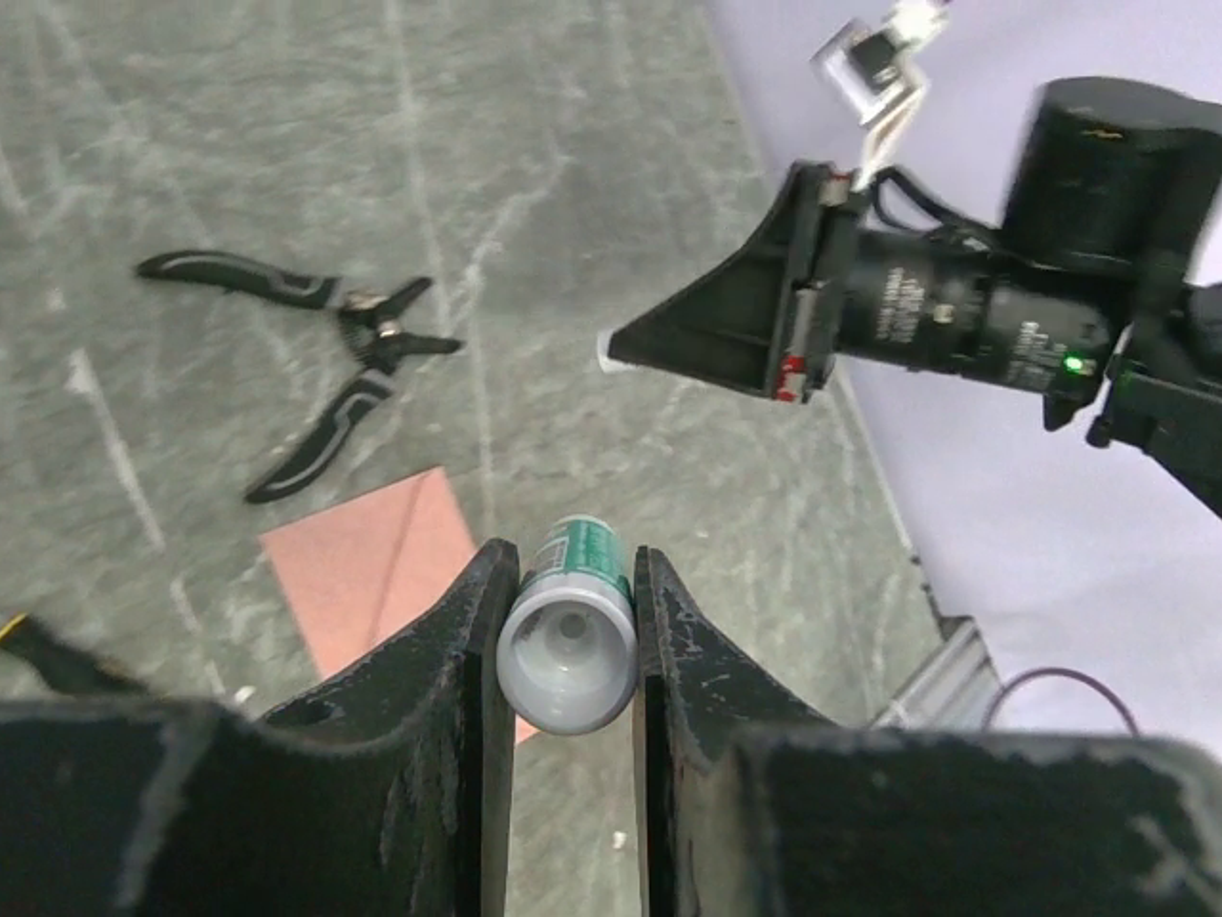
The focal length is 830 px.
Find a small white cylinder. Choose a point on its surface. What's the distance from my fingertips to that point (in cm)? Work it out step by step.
Where the fingertips would meet: pixel (584, 560), depth: about 14.9 cm
Small white cylinder: pixel (568, 644), depth: about 9.6 cm
Ahead = object depth - fingertip depth = 9.6 - 14.9 = -5.3 cm
Right of the fingertips: about 0.0 cm
Down from the fingertips: about 0.4 cm
Distance = sqrt(ahead^2 + right^2 + down^2) = sqrt((-5.3)^2 + 0.0^2 + 0.4^2) = 5.3 cm
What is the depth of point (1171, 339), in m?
0.308
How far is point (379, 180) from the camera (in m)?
0.502
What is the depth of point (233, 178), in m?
0.443
